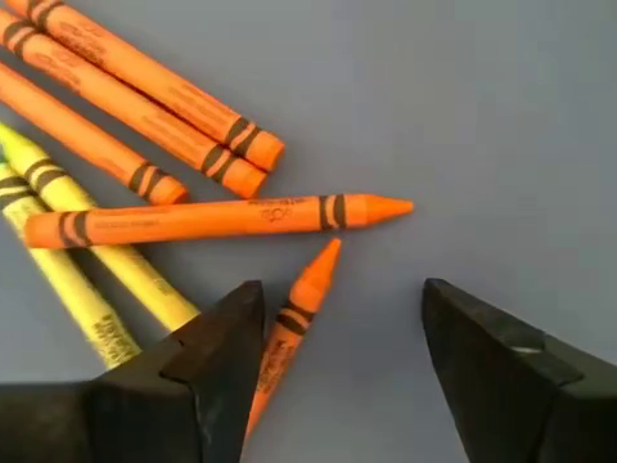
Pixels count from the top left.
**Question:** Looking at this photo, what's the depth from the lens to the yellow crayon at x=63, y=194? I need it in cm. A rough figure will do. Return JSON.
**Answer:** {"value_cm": 11}

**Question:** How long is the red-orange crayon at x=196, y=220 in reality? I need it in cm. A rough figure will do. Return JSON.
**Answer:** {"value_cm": 9}

